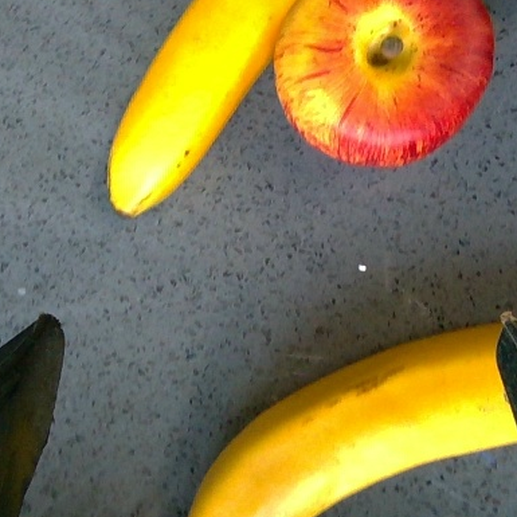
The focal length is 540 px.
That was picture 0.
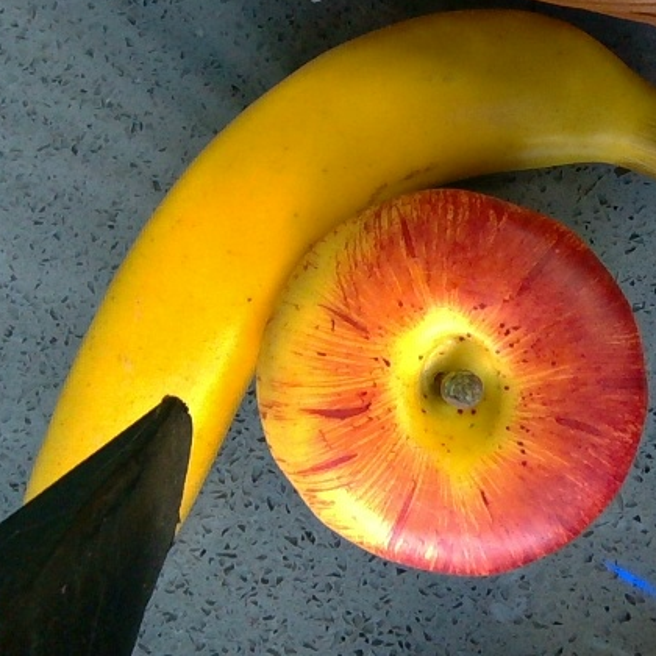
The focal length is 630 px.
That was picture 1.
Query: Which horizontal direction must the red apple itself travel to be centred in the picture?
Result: left
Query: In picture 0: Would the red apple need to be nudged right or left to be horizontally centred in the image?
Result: left
